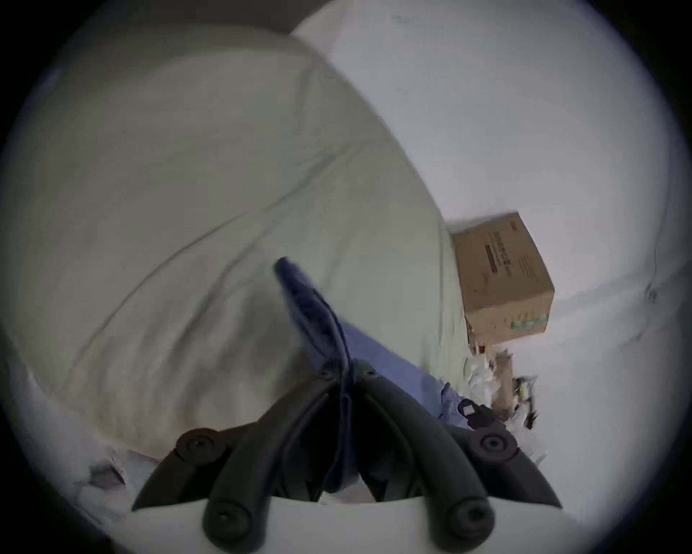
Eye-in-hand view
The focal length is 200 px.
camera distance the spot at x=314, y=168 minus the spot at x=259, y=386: 0.14 m
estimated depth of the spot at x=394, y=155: 0.75 m
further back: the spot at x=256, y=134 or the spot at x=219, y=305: The spot at x=256, y=134
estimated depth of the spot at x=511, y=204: 0.94 m
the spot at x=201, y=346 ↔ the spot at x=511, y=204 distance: 1.47 m
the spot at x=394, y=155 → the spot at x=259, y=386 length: 0.89 m
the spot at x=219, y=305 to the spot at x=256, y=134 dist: 0.23 m
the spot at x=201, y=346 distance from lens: 0.13 m
